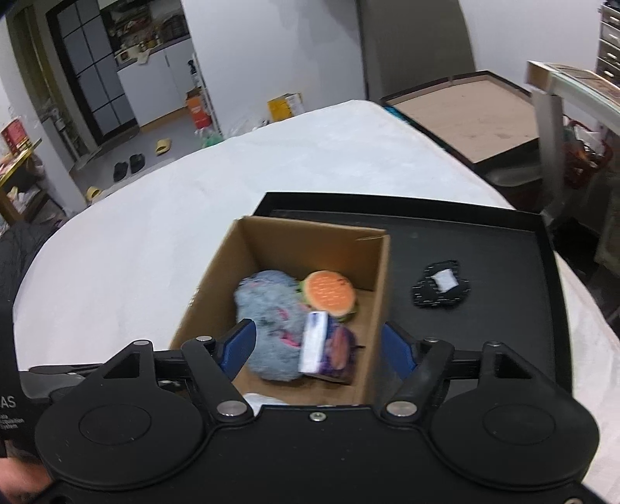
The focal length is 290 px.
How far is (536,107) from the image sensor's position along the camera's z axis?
0.285 metres

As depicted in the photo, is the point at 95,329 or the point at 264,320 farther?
the point at 95,329

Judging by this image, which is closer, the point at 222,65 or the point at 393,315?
the point at 393,315

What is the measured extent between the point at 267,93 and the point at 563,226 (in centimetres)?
142.8

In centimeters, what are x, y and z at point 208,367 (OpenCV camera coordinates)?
(-3.3, 3.4, 8.0)

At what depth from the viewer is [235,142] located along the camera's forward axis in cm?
61.7

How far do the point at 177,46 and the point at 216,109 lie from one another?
1.252 m

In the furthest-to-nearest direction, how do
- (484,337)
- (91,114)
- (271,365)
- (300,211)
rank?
1. (91,114)
2. (300,211)
3. (484,337)
4. (271,365)

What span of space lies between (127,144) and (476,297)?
2.829 metres

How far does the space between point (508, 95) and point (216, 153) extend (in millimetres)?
777

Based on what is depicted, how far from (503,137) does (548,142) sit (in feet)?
0.570

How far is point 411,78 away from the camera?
66.5cm

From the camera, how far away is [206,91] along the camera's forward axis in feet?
4.127

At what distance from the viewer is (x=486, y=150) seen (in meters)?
0.470

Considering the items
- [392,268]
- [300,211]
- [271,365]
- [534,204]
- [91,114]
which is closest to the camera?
[271,365]

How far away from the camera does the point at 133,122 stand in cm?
239.4

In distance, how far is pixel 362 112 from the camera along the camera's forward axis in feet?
1.979

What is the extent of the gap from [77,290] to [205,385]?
1.743ft

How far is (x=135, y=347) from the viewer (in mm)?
87

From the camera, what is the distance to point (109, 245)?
465mm

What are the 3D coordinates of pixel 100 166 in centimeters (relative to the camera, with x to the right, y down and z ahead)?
(-190.6, -79.8, 196.3)

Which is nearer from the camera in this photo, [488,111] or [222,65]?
[488,111]

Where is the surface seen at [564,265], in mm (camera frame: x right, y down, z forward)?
(325, 12, 273)
